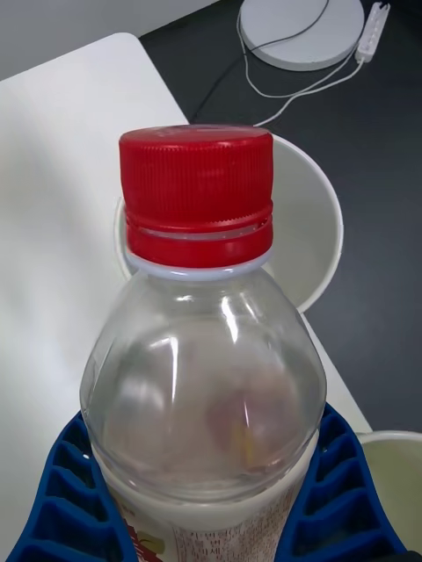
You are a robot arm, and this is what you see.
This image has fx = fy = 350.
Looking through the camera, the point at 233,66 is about 1.634m away.
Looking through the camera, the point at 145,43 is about 1.715m away.
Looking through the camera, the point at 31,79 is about 0.674m away.
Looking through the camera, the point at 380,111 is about 1.499m away.
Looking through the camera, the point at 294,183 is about 0.366m away.
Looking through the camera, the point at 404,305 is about 1.243m away.
